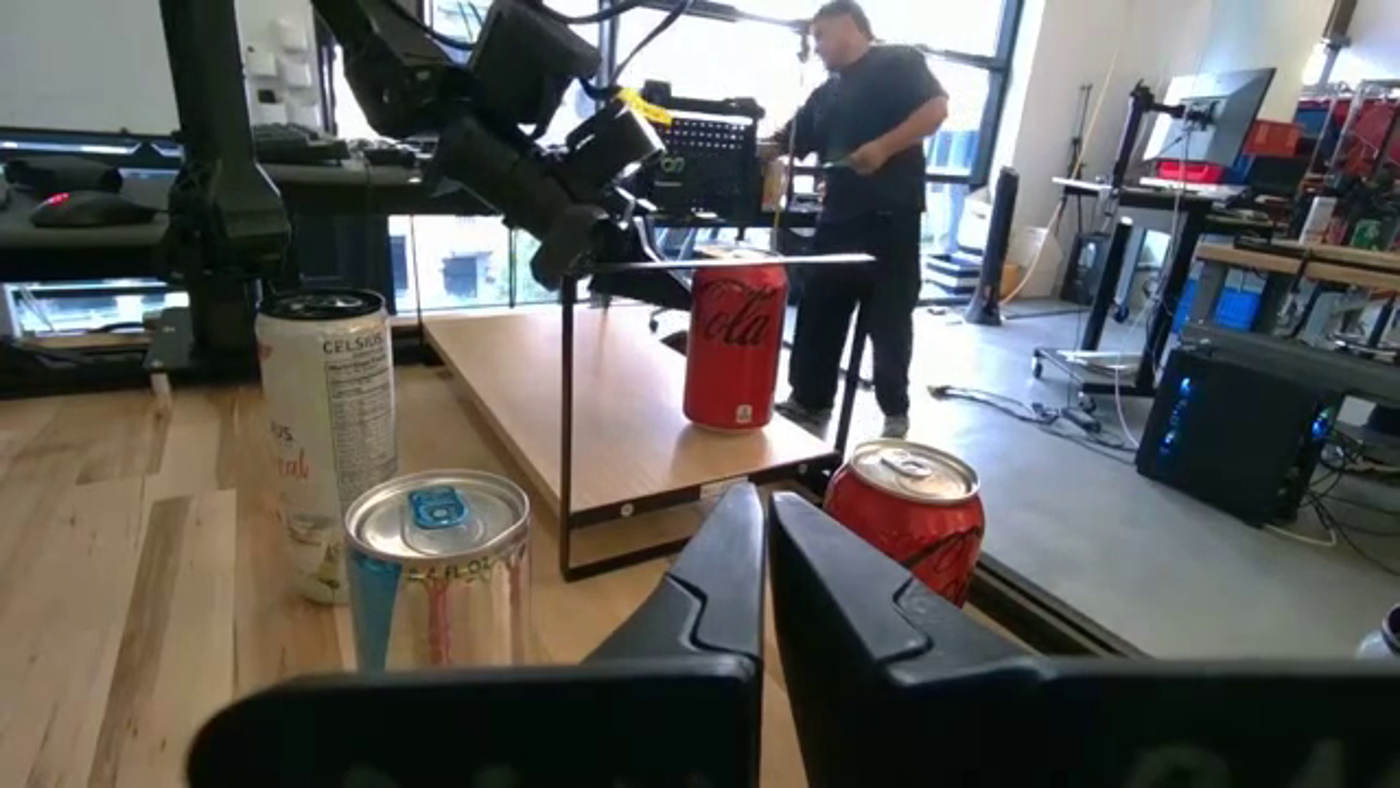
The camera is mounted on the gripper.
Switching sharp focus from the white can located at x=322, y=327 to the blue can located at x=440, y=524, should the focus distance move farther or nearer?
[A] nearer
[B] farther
A
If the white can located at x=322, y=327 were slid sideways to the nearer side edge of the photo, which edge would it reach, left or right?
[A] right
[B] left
B
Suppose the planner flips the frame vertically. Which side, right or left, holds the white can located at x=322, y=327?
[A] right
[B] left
B
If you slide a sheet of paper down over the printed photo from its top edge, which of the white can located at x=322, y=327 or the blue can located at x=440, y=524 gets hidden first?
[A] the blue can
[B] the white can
B
